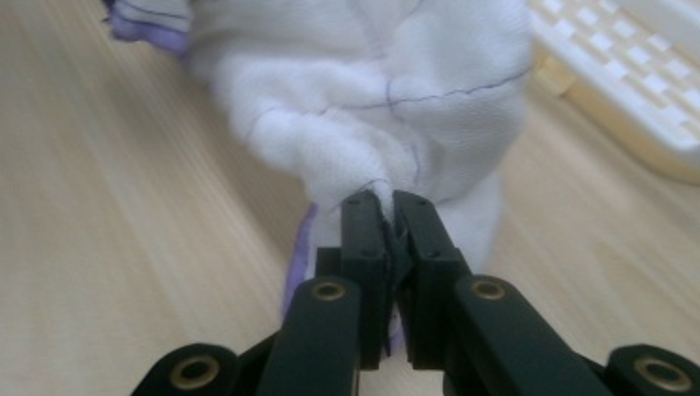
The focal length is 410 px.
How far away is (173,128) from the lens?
168mm

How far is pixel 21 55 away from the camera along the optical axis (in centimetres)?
17.9

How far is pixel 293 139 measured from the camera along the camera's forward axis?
9.6 centimetres

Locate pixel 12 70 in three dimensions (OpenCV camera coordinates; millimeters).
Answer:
(-148, -56, 175)

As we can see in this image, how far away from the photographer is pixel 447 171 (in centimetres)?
11.0

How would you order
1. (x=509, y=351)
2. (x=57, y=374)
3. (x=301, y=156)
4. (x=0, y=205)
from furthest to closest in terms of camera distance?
(x=0, y=205), (x=57, y=374), (x=301, y=156), (x=509, y=351)

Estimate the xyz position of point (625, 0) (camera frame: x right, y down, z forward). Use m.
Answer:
(0.139, -0.099, 0.205)

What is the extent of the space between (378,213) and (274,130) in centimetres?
3.2

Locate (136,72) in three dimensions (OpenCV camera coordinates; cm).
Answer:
(-9.5, -5.6, 18.0)

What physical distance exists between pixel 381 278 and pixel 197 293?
0.288 feet

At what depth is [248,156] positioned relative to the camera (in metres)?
0.165

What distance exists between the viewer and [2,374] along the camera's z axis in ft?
0.403

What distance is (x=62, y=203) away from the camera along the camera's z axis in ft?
0.490

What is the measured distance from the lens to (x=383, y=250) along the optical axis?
0.078 m

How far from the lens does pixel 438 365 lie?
0.248 ft

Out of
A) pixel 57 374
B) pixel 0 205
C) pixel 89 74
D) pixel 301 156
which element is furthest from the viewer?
pixel 89 74

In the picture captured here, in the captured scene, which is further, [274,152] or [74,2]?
[74,2]

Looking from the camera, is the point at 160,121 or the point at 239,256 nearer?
the point at 239,256

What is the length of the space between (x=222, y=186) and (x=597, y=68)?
0.173 m

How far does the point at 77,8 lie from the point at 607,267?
0.857 feet

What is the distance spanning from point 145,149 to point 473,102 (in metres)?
0.130

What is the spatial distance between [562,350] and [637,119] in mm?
159

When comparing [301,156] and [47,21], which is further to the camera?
[47,21]
